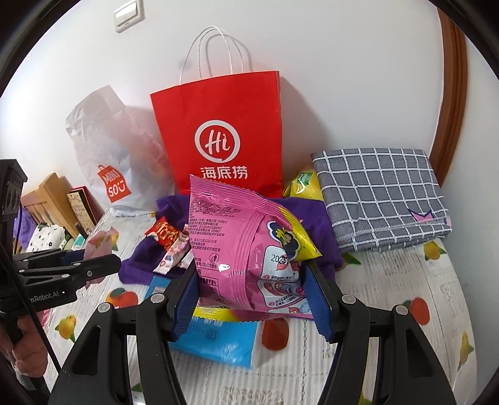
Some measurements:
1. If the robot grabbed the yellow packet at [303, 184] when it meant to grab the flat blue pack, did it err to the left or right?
right
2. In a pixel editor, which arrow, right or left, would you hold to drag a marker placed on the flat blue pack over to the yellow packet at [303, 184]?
right
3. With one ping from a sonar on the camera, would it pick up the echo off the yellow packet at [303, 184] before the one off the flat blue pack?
no
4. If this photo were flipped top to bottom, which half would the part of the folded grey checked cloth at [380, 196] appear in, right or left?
right
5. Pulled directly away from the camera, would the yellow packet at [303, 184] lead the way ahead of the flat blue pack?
yes
